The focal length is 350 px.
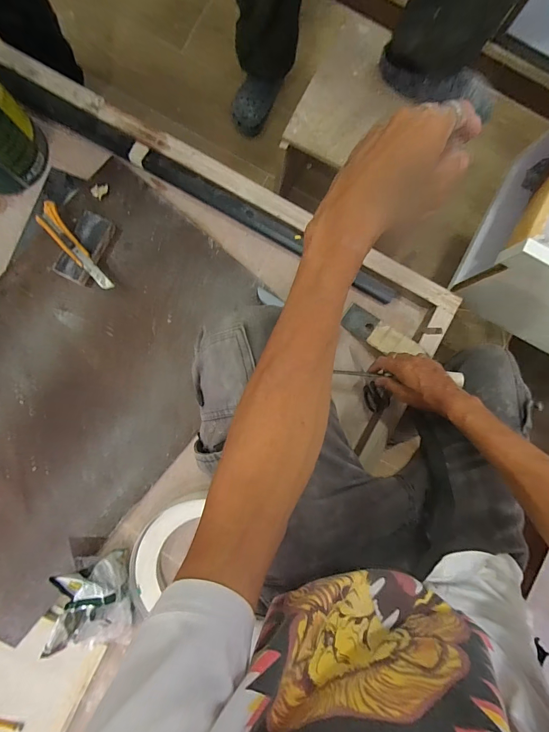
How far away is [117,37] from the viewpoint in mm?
1138

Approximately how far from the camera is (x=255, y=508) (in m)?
0.26

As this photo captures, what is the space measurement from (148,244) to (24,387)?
0.35 metres

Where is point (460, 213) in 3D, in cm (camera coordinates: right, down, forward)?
(57.2, -46.8, 107.1)

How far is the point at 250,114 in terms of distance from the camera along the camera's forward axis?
1041mm

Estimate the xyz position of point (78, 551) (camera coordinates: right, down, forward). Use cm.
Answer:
(-35.8, 33.8, 63.7)

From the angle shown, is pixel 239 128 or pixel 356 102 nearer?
pixel 356 102

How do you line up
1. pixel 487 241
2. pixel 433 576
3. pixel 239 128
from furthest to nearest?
pixel 239 128
pixel 487 241
pixel 433 576

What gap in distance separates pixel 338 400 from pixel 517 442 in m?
0.32

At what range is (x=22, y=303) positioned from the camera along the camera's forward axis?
66.2 cm

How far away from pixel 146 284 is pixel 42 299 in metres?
0.19

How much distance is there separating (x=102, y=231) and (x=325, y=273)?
0.58 metres

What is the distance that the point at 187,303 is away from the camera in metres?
0.66

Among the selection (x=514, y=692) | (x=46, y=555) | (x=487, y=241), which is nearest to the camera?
(x=514, y=692)

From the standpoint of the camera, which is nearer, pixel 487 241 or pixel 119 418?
pixel 119 418

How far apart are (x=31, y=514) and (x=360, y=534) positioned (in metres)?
0.58

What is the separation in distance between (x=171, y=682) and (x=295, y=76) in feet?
4.55

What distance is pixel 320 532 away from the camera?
0.36 metres

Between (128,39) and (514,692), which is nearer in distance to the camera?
(514,692)

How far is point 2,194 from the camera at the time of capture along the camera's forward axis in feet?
2.23

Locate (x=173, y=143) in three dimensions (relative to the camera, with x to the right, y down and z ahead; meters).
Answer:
(-0.191, -0.420, 0.658)

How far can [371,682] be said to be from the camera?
9.47 inches

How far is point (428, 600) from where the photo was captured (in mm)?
348
